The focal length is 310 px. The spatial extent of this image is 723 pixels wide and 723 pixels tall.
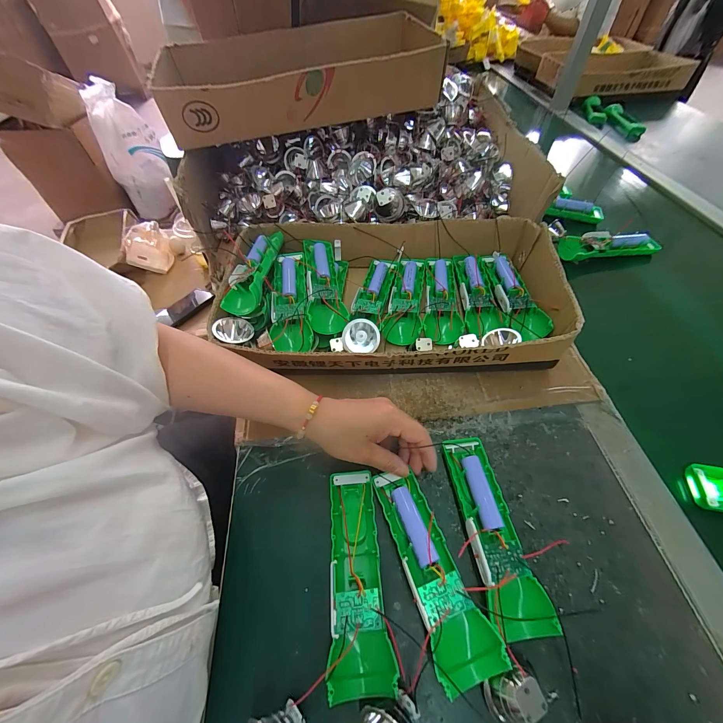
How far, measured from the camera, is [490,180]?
0.500 m

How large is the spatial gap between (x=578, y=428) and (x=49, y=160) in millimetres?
1742

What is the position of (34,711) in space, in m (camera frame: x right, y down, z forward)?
(-0.131, 0.141, 0.125)

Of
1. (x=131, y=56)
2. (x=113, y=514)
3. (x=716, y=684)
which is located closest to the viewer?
(x=113, y=514)

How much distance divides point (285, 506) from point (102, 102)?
142.1 cm

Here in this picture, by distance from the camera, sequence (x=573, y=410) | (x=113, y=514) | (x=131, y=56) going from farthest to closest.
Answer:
1. (x=131, y=56)
2. (x=573, y=410)
3. (x=113, y=514)

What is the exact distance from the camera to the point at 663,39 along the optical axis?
2.675 feet

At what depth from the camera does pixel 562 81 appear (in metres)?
0.771

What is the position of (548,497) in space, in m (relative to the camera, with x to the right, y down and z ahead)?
(0.182, 0.132, 0.303)

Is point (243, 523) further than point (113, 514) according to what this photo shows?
Yes

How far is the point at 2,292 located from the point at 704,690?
51.3cm

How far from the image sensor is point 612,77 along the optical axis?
2.392ft

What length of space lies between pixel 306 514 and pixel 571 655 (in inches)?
9.40

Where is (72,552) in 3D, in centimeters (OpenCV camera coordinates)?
(-14.7, 9.7, 15.9)

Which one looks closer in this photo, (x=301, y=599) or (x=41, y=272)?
(x=41, y=272)

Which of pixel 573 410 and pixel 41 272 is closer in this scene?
pixel 41 272

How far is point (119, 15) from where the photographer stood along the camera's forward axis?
5.009ft

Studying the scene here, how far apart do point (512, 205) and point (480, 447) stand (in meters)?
0.386

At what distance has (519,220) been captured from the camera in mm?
425

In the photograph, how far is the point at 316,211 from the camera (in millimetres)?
476

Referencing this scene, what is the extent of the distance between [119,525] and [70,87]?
1449mm

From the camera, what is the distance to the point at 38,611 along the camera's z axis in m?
0.141

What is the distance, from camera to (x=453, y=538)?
0.960 ft
